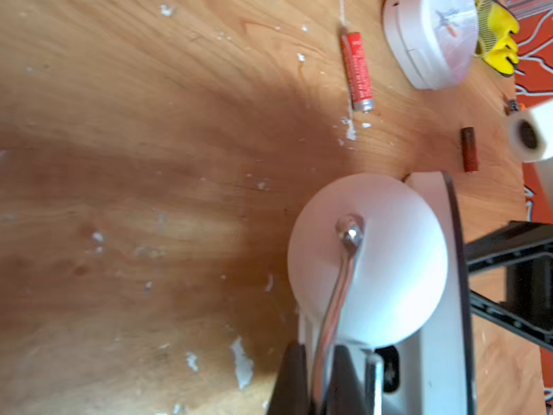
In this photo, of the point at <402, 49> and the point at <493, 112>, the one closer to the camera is the point at <402, 49>.
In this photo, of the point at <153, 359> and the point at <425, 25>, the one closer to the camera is the point at <153, 359>.
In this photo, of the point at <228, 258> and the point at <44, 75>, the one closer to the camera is the point at <44, 75>.
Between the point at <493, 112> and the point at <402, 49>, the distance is 32 centimeters.
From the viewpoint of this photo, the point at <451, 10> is 28 centimeters away.
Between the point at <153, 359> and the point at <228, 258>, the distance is 4 centimeters.
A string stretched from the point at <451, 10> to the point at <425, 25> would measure 7 centimeters.
